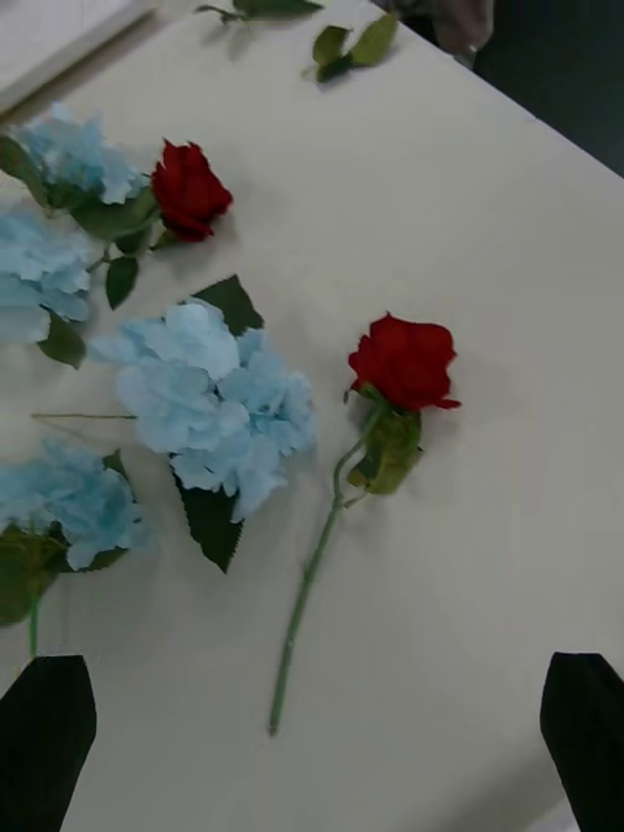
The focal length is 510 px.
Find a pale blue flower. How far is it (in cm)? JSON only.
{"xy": [33, 264], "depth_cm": 46.7}
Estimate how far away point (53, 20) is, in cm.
73.8
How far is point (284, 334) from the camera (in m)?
0.457
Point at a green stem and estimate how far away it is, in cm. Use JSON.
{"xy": [311, 570], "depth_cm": 37.7}
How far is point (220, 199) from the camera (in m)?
0.483
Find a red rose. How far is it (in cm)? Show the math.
Pixel: (187, 195)
Opposite edges: (163, 157), (212, 231)
Span in pixels = sqrt((212 - 163)**2 + (231 - 157)**2) = 89 px
Actual span ~ 8.2 cm
Depth = focal length * actual span / span in pixels = 510 * 8.2 / 89 = 47.0 cm
